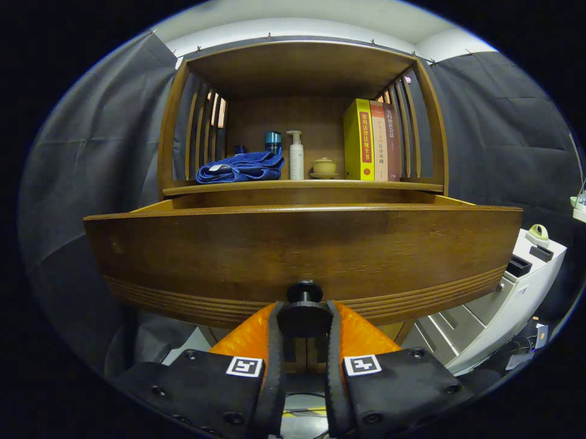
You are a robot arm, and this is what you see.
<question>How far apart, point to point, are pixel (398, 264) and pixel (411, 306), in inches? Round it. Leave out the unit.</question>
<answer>2</answer>
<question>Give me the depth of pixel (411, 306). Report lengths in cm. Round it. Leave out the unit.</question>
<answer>15</answer>
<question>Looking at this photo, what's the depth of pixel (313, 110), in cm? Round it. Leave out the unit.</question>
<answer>65</answer>
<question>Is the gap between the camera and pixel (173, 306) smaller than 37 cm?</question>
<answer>Yes.</answer>
